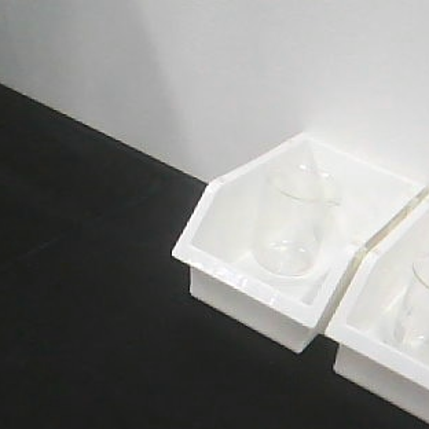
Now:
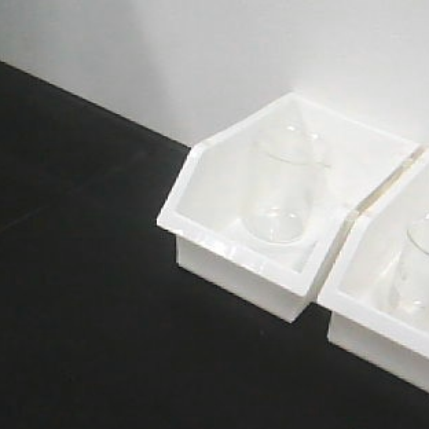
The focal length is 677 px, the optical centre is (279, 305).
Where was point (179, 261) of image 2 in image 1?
[192, 292]
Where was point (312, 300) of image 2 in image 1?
[320, 332]
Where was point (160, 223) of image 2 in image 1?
[175, 254]
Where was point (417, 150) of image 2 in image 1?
[423, 191]
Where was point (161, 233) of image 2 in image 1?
[176, 263]
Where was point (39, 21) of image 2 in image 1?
[63, 59]
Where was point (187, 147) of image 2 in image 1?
[204, 183]
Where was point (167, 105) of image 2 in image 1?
[183, 141]
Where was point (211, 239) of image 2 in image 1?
[223, 271]
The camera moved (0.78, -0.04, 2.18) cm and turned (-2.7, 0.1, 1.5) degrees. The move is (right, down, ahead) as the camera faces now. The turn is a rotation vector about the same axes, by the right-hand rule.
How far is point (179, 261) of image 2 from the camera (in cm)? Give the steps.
In image 1: (192, 292)
Lens distortion: small
Without the rotation = (192, 292) rotated by (2.7, -0.1, -1.5) degrees = (190, 262)
Shift in x = 190 - 179 = 11 px
Pixels from centre = 190 - 279 = -89 px
Depth = (focal length * move right - pixels from centre * move ahead) / shift = (677 * 0.78 - (-89) * 2.18) / 11 = (528.06 - (-194.02)) / 11 = 722.08 / 11 = 65.6 cm
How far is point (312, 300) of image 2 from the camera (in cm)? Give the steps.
In image 1: (320, 332)
Lens distortion: small
Without the rotation = (320, 332) rotated by (2.7, -0.1, -1.5) degrees = (319, 299)
Shift in x = 319 - 312 = 7 px, too small to triangulate
Depth by eye ~ 63.8 cm
